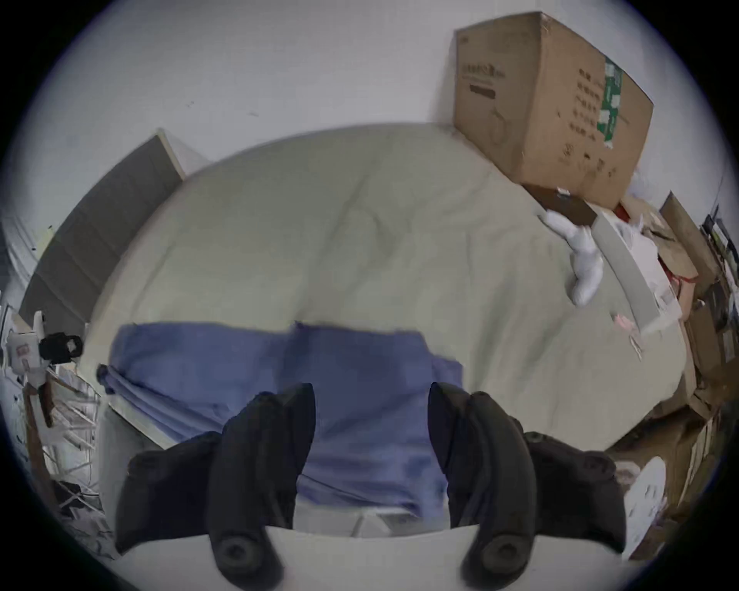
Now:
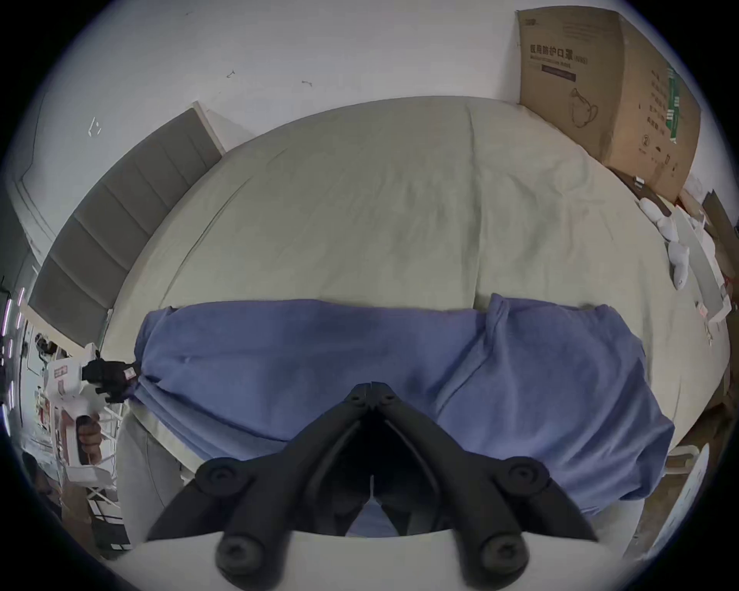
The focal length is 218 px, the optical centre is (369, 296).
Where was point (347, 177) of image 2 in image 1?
[253, 224]
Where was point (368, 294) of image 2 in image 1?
[240, 316]
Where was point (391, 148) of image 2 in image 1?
[293, 193]
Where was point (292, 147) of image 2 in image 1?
[230, 185]
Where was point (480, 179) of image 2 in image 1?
[344, 221]
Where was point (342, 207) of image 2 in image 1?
[242, 251]
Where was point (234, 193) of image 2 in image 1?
[181, 228]
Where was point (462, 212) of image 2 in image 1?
[314, 254]
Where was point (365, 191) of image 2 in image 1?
[259, 237]
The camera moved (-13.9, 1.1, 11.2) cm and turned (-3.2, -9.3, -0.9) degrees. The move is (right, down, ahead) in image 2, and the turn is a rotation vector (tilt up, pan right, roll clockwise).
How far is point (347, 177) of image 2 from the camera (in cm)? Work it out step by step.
In image 1: (253, 224)
Lens distortion: too large to triangulate
Estimated depth: about 31.6 cm
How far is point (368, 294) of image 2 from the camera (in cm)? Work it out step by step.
In image 1: (240, 316)
Lens distortion: too large to triangulate
Estimated depth: about 19.8 cm
